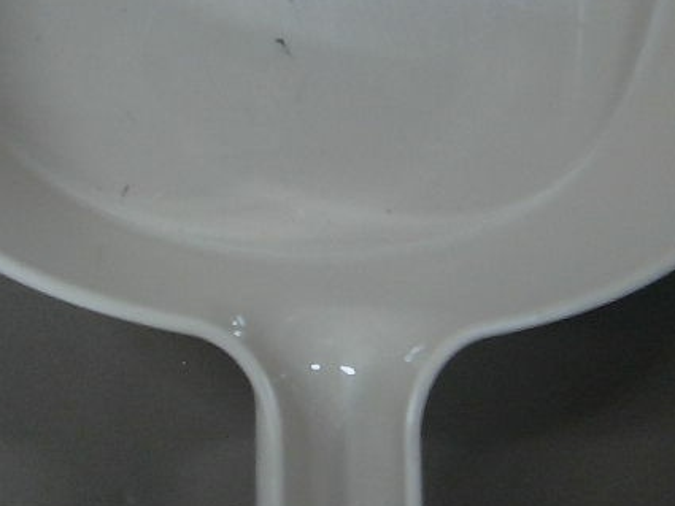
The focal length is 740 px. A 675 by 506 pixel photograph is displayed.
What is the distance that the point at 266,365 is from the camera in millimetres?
144

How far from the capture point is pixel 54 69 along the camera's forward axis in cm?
18.3

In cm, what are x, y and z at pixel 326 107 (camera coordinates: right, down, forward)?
(-0.3, -3.8, 19.2)

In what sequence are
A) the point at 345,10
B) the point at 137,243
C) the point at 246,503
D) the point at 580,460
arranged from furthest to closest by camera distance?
1. the point at 580,460
2. the point at 246,503
3. the point at 345,10
4. the point at 137,243

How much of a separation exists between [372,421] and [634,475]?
154mm

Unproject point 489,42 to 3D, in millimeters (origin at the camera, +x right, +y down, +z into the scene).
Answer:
(40, -55, 195)

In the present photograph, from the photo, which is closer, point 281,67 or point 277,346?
point 277,346

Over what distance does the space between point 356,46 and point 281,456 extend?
0.108 meters

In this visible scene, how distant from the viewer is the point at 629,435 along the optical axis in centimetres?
25.7

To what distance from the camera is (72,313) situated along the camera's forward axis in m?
0.210

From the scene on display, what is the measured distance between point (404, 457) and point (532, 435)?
4.80 inches

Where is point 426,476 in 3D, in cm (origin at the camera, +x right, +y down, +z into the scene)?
(2.8, 7.1, 24.0)

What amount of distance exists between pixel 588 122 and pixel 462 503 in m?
0.126

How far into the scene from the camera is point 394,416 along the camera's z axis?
0.468ft

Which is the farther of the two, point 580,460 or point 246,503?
point 580,460

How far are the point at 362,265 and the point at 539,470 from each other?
11.5cm

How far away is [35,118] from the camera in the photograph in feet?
0.590

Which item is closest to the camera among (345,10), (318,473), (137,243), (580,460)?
(318,473)

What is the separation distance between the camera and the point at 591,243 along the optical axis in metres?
0.173

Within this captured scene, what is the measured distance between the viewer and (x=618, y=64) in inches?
7.76

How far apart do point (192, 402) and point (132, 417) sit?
0.059 ft

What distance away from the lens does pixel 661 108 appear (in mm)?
187

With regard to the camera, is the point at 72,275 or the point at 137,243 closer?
the point at 72,275
